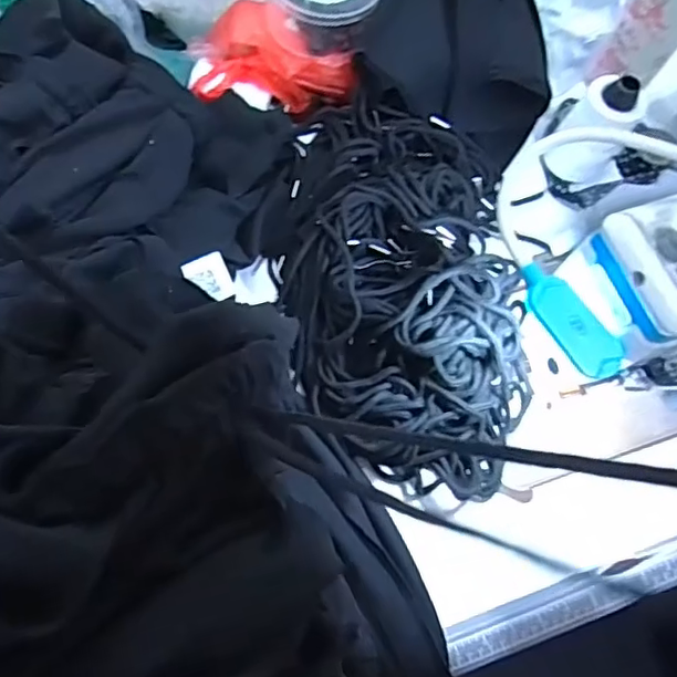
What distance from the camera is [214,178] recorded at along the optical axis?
1.906 feet

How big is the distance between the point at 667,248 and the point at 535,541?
0.47m

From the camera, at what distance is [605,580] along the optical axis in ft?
1.82

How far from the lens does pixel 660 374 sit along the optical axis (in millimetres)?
487

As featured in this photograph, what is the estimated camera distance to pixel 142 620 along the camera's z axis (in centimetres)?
23.4

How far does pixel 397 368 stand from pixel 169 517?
1.055 ft

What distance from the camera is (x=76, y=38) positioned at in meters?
0.54

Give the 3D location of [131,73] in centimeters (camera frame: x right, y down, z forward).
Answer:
(-17.8, -22.6, 52.8)

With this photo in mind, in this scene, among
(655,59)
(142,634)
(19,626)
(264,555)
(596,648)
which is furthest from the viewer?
(655,59)

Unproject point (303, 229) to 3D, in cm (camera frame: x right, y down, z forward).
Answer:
(-3.6, -10.4, 60.9)

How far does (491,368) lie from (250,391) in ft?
1.01

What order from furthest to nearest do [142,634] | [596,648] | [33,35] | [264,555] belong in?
[596,648]
[33,35]
[264,555]
[142,634]

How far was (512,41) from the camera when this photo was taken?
657 millimetres

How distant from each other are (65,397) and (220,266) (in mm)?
279

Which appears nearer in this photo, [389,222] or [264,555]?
[264,555]

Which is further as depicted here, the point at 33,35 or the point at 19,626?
the point at 33,35

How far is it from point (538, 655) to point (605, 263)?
16.52 inches

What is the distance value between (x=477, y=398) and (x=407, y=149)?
0.28m

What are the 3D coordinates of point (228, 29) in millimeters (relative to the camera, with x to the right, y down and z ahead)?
(-120, -330, 677)

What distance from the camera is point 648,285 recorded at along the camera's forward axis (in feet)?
1.37

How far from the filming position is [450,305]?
0.54 m

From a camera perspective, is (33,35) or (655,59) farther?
(655,59)

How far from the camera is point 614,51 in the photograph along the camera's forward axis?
71.0cm
